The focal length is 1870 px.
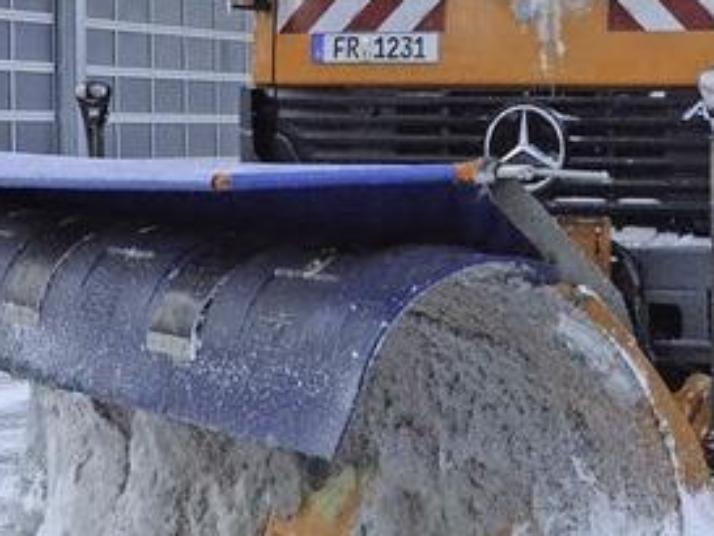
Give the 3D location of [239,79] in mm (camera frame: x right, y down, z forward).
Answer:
(-1246, -2000, 19976)

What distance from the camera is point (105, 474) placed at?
205 inches

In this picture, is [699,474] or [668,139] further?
[668,139]

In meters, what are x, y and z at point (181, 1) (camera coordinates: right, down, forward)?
(-1.76, -2.68, 18.91)

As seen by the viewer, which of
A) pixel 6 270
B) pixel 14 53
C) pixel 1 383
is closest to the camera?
pixel 6 270

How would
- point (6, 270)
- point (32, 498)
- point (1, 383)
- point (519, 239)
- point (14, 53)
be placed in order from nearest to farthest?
point (519, 239) < point (6, 270) < point (32, 498) < point (1, 383) < point (14, 53)

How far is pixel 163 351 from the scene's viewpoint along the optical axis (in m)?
3.86

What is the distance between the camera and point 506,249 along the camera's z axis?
12.0 ft

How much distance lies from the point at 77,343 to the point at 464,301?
0.88 meters

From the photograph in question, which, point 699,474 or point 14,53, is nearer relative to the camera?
point 699,474

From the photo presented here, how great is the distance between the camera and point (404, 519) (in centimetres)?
437

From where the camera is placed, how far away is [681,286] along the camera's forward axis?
5114 millimetres

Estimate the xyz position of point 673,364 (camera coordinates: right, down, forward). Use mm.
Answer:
(869, 267, 5114)

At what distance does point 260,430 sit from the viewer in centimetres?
359

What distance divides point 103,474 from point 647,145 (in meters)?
1.77

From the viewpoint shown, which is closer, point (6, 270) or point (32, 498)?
point (6, 270)

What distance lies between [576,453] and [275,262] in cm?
75

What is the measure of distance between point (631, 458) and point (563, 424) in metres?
0.22

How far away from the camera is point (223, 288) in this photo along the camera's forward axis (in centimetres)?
380

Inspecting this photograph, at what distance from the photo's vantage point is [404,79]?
556 cm

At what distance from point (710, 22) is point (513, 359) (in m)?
1.61

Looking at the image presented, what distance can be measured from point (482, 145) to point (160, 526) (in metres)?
1.43

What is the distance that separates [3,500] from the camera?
5.65m
